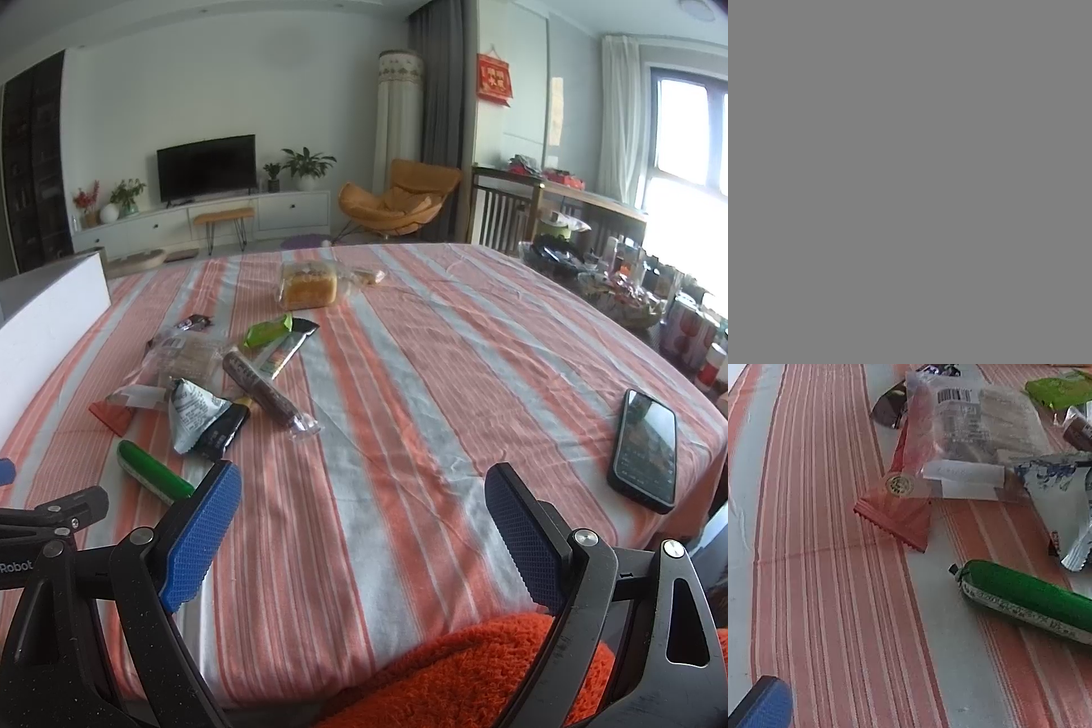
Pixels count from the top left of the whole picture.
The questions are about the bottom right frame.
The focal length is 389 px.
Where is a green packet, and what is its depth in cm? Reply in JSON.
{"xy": [1065, 389], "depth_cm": 28.9}
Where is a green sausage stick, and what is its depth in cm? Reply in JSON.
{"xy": [1057, 610], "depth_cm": 16.6}
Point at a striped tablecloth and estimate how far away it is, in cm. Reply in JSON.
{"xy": [853, 701], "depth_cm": 15.8}
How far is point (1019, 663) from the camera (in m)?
0.172
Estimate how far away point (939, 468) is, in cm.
20.4
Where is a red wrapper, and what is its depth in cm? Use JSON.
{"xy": [906, 480], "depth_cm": 20.3}
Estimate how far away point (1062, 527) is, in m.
0.187
